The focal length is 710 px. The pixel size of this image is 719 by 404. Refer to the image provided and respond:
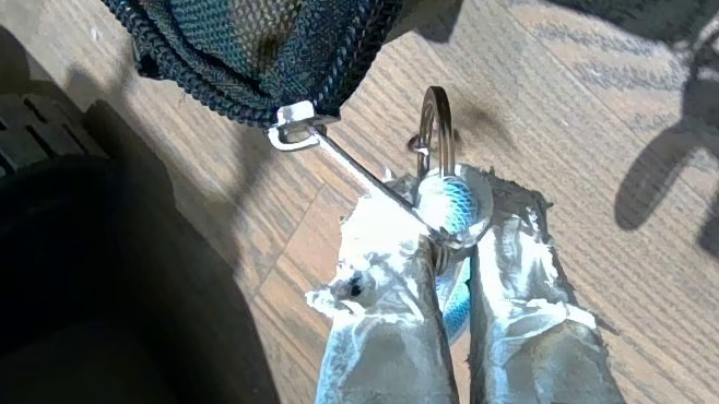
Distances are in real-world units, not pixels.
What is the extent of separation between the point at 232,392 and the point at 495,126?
1.030 feet

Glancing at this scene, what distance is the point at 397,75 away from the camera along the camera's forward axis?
1.066 feet

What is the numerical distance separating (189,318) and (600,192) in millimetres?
331

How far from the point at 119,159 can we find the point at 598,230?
336 mm

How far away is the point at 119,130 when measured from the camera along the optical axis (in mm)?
479

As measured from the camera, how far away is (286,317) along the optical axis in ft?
1.45

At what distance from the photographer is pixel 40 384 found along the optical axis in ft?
1.33

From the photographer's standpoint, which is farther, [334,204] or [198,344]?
[198,344]

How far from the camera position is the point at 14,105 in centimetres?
42.6

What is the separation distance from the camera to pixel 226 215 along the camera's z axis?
440 mm

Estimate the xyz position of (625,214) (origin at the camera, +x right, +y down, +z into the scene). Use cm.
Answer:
(10.7, 0.5, 27.9)

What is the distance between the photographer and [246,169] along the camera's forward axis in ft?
1.35

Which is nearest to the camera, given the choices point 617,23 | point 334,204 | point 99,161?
point 617,23

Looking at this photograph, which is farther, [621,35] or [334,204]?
[334,204]

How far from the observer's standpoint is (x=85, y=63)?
47.3cm

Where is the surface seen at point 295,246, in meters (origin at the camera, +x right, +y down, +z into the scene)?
(-0.037, 0.026, 0.411)

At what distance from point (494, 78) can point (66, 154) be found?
0.26m

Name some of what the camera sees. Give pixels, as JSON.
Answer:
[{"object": "slider", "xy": [297, 125]}]
